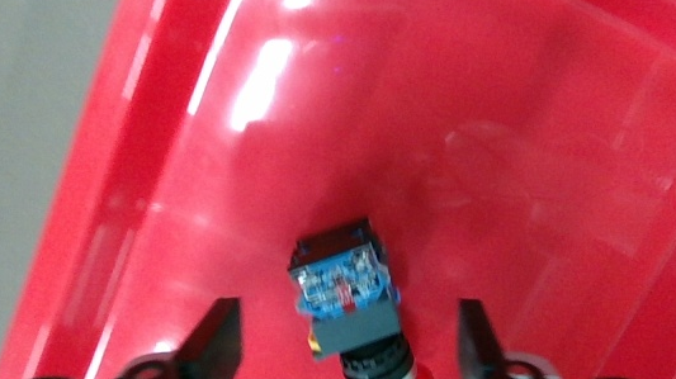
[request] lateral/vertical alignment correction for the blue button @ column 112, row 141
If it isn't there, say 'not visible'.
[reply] not visible
